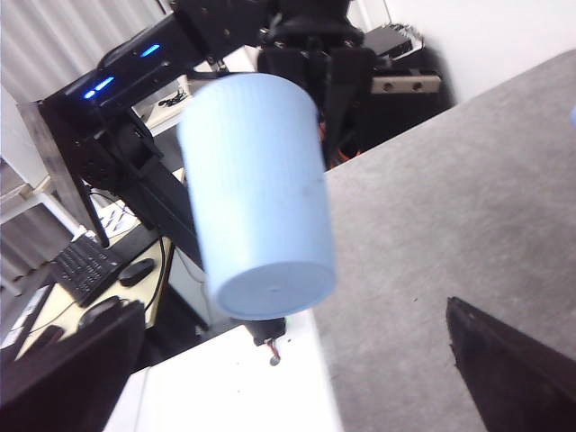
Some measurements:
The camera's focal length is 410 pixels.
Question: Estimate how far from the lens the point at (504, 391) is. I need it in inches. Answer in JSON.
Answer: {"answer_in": 3.4}

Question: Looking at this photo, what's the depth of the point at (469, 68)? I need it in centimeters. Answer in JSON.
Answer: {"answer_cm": 152.0}

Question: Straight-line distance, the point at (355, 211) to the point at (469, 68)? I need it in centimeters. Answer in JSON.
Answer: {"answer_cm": 102.8}

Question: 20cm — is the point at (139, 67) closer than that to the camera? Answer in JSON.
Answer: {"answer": false}

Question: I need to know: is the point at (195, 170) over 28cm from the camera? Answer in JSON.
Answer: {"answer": false}

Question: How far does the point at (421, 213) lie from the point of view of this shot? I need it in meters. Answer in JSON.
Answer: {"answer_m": 0.722}

